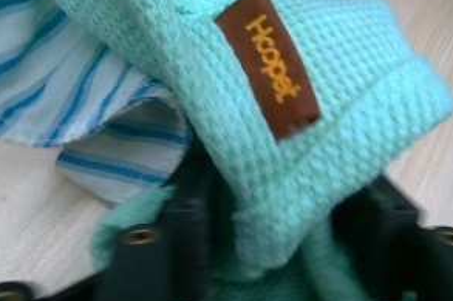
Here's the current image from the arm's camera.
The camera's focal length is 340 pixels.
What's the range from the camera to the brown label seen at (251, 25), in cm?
Looks like 7.2cm.
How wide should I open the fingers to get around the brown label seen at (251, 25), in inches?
Just about 0.4in.
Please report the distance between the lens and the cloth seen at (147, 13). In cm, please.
It's 6.9cm away.
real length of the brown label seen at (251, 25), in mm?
My estimate is 31mm.
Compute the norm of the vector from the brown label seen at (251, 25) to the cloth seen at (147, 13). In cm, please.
Somewhere around 2.2cm.
